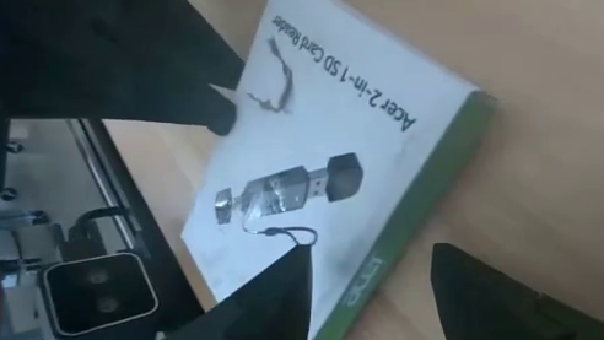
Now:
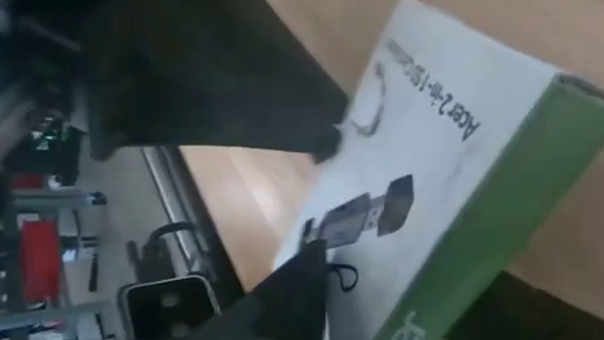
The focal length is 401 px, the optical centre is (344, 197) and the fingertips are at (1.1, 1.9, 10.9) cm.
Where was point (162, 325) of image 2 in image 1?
[90, 302]
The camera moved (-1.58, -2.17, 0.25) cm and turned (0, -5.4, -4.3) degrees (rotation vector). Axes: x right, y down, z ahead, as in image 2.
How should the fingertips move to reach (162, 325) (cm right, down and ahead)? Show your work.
Match in image 1: (90, 302)
Lens distortion: small
Without the rotation = (90, 302) rotated by (0, 5.4, 4.3) degrees = (133, 279)
Parallax in y = 279 - 325 = -46 px
Pixels from centre = 279 - 197 = 82 px
Depth = (focal length × move down - pixels from centre × move ahead) / parallax = (401 × (-2.17) - 82 × 0.25) / (-46) = (-870.17 - 20.5) / (-46) = -890.67 / (-46) = 19.4 cm
Right of the camera = (x - centre x) × depth / focal length = (162 - 344) × 19.4 / 401 = -8.8 cm
Down from the camera = (y - centre y) × depth / focal length = (325 - 197) × 19.4 / 401 = 6.2 cm
From the fingertips = (right, down, depth) - fingertips = (-8.8, 6.2, 19.4) - (1.1, 1.9, 10.9) = (-9.9, 4.3, 8.5) cm
Between the fingers? no
